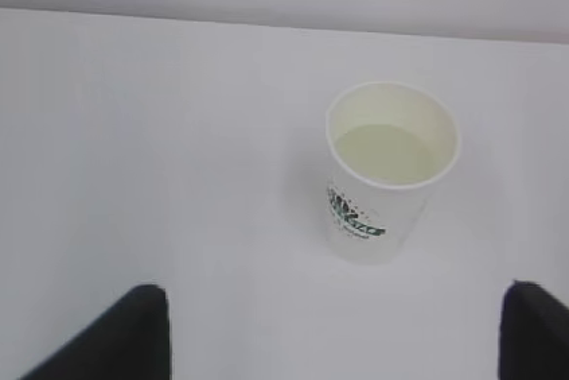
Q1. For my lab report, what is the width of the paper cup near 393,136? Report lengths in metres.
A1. roughly 0.07 m

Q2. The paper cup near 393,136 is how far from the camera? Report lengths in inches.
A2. roughly 18 in

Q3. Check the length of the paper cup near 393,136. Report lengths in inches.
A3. roughly 5 in

